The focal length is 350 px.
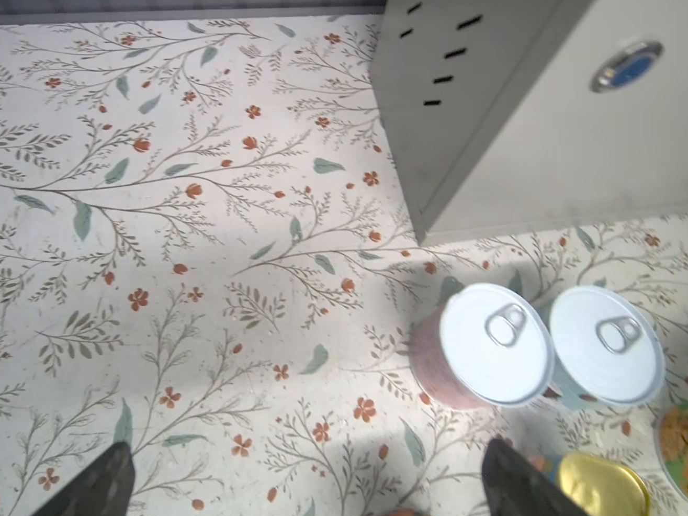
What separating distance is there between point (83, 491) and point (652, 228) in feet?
1.58

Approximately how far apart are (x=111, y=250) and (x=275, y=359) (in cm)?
16.6

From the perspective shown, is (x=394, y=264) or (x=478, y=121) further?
(x=394, y=264)

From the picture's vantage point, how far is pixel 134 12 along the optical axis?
40.8cm

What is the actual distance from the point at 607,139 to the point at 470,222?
0.10 metres

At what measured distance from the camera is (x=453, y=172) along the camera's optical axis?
263 millimetres

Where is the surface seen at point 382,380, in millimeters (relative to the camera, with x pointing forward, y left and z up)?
(279, -28, -89)

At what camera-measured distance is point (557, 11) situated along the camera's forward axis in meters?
0.17

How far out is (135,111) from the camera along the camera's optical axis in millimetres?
342

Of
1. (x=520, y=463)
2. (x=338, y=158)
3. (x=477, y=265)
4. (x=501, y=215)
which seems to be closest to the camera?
(x=520, y=463)

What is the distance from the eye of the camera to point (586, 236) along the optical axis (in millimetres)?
369

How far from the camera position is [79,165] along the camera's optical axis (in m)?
0.31

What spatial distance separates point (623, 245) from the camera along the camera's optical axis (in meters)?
0.37

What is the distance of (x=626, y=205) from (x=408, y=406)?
26.5 cm

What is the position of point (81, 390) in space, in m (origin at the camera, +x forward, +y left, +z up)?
(0.238, 0.193, -0.091)

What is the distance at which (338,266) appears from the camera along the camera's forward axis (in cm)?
31.2

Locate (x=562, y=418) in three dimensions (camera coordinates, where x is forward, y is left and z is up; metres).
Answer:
(0.294, -0.167, -0.117)

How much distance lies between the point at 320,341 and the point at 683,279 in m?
0.35

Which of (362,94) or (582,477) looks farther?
(362,94)

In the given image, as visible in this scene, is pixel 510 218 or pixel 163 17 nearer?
pixel 510 218

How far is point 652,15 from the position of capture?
17.2 centimetres

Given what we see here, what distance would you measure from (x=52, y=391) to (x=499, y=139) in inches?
13.42

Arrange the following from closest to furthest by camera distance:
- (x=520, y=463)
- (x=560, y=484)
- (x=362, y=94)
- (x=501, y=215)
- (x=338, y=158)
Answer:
1. (x=520, y=463)
2. (x=560, y=484)
3. (x=501, y=215)
4. (x=338, y=158)
5. (x=362, y=94)
